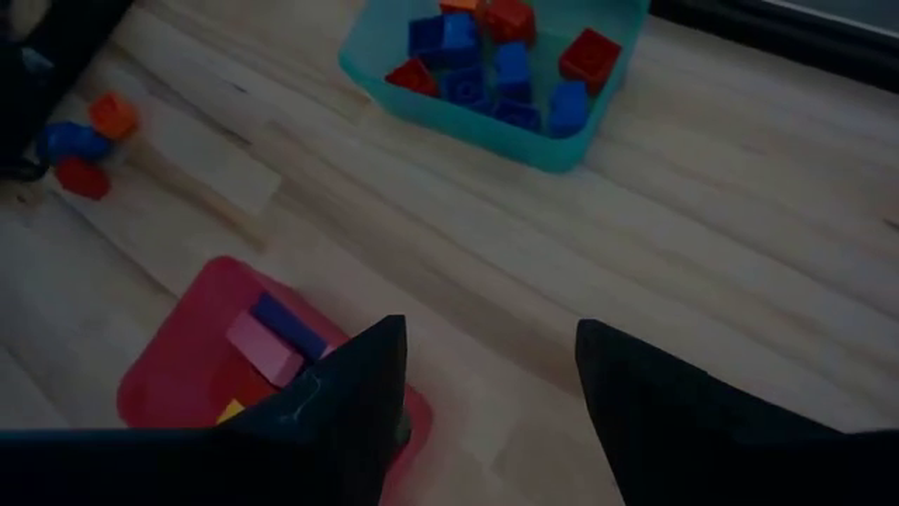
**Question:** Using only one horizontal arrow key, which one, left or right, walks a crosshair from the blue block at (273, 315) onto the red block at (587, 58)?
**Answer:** right

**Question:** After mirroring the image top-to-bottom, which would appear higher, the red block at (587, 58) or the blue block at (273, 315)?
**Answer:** the blue block

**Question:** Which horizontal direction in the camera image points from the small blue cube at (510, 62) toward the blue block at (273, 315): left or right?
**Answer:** left

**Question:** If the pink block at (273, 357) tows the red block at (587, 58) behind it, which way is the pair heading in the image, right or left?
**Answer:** left

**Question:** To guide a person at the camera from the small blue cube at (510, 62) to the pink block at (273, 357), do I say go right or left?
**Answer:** left

